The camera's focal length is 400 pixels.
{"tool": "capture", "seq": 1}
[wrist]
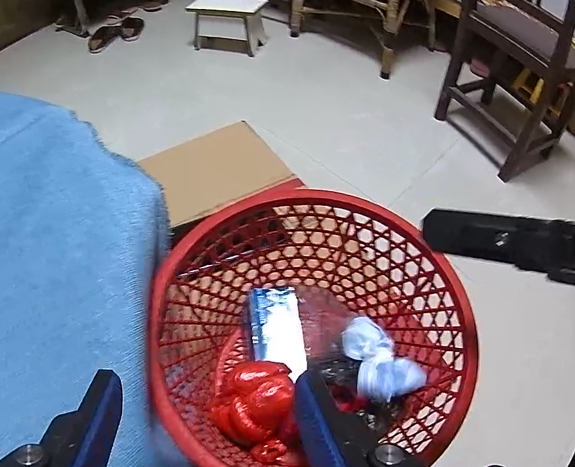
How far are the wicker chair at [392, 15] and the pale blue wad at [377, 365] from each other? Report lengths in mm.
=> 1463 mm.
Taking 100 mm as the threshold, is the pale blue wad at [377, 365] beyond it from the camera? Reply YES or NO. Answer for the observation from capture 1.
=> YES.
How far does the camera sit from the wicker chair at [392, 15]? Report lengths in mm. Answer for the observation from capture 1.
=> 1339 mm.
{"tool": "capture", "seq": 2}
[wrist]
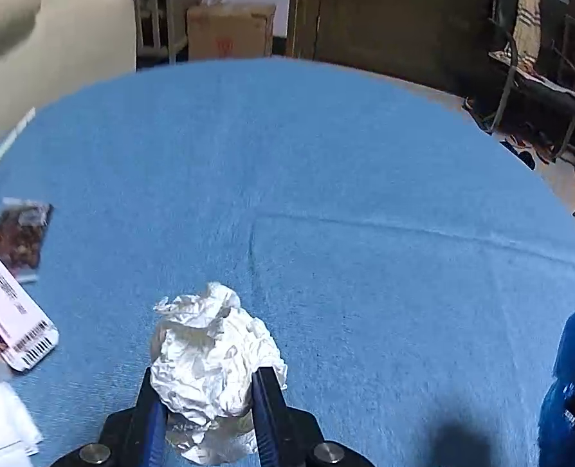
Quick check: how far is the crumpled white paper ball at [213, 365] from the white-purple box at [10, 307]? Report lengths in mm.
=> 229 mm.
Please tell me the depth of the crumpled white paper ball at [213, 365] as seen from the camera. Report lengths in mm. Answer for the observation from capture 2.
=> 99 mm.
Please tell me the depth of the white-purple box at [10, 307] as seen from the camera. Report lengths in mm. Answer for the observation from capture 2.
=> 236 mm.
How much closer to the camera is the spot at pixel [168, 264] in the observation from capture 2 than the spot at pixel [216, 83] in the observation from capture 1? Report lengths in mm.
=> 1125 mm.
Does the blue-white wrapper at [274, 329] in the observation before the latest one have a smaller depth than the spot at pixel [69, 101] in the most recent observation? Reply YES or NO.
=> YES.
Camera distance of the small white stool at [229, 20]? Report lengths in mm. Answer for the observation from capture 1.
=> 1482 mm.
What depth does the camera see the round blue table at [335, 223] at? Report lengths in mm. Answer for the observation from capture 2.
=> 376 mm.
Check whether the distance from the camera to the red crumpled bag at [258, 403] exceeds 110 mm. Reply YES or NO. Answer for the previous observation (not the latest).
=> YES.
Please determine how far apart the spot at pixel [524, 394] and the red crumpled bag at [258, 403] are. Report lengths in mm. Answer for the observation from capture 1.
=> 814 mm.
